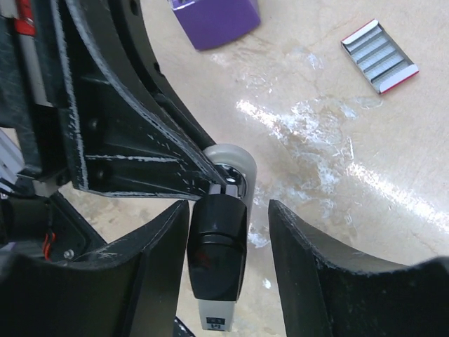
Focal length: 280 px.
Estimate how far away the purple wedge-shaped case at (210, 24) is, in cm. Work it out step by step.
Real size ≈ 9.3 cm
Opposite edges: (181, 24), (258, 24)
Apparent size = 258 − 181 = 77 px
Distance from the camera = focal length × real size / apparent size = 280 × 9.3 / 77 = 33.8 cm
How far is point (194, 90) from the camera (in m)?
0.367
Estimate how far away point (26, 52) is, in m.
0.112
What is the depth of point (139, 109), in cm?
12.7
